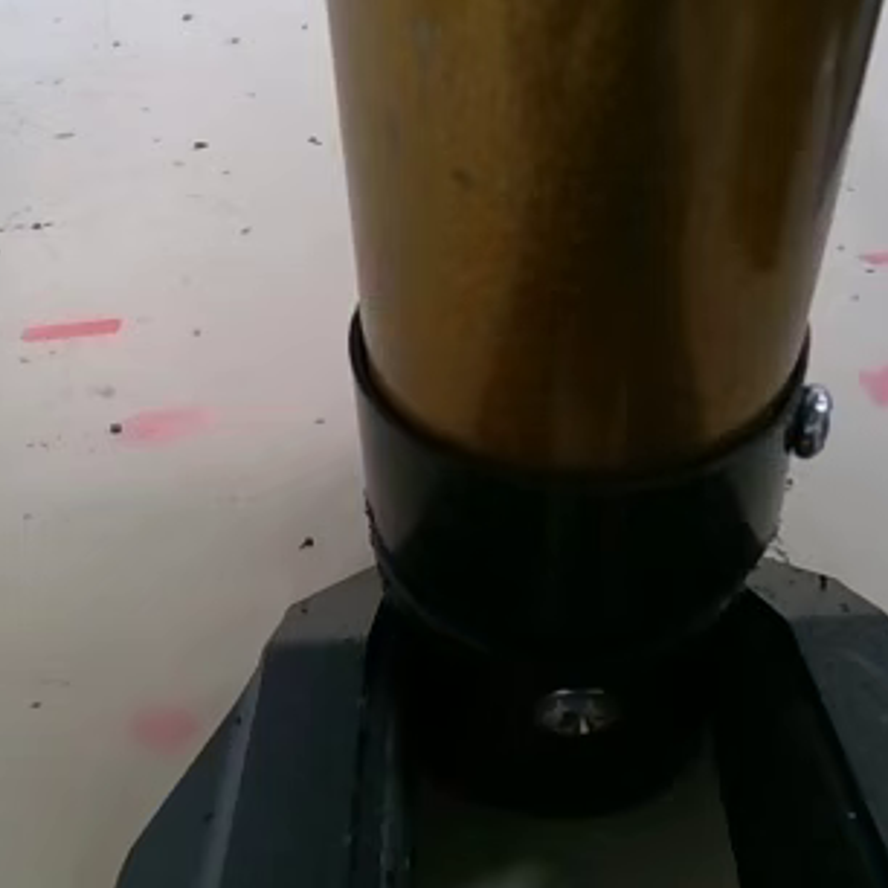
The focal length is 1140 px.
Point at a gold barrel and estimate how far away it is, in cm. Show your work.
Pixel: (651, 274)
Edges: (343, 126), (845, 126)
Size in the image = 845 - 343 = 502 px
Physical size: about 2.6 cm
Distance from the camera = focal length * physical size / size in the image = 1140 * 2.6 / 502 = 5.9 cm
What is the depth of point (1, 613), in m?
0.107
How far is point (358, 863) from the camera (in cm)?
6.1
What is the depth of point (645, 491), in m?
0.065
